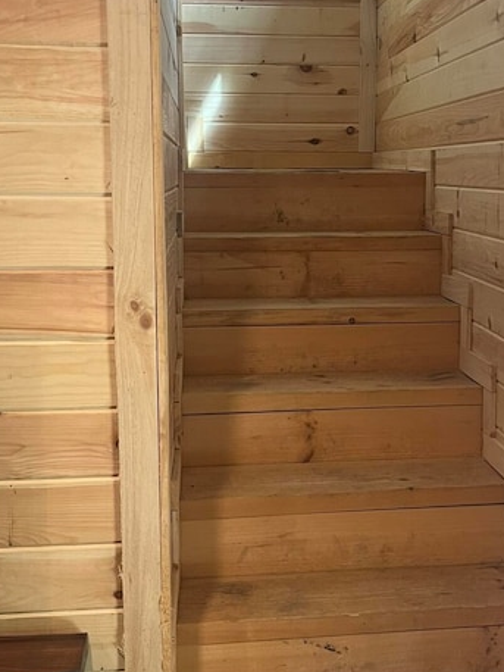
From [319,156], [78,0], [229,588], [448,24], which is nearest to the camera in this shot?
[78,0]

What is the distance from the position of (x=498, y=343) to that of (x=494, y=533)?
1.65 ft

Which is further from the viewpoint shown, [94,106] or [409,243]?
[409,243]

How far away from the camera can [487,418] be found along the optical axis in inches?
93.7

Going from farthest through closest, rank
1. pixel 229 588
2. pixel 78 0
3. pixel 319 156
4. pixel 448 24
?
pixel 319 156
pixel 448 24
pixel 229 588
pixel 78 0

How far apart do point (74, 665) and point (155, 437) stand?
411 mm

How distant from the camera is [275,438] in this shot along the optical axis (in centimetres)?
243

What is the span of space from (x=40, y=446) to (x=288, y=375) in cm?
119

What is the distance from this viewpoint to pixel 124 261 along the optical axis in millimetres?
1482

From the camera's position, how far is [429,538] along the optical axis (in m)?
2.22

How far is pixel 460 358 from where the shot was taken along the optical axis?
8.67 ft

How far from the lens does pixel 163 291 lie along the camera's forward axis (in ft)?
4.97

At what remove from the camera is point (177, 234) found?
265 centimetres

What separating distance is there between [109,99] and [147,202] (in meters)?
0.18

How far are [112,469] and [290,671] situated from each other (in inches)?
30.1

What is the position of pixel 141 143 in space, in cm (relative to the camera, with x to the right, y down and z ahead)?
(-18, -32, 145)

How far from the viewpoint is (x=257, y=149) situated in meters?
4.23

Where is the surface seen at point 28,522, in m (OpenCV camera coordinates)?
(-0.39, 0.33, 1.59)

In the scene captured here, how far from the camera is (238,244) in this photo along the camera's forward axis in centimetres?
296

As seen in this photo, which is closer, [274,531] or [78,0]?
[78,0]

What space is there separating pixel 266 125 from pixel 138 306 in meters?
2.93

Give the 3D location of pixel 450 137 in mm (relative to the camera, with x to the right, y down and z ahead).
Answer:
(667, -668, 2808)

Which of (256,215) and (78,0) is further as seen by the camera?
(256,215)
